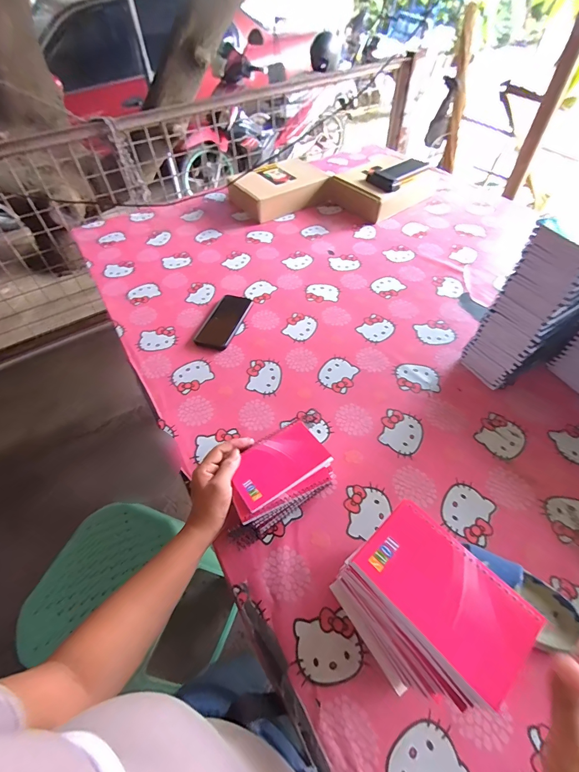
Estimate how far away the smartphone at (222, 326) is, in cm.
78.4
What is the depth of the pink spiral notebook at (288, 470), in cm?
48.3
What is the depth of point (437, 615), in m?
0.283
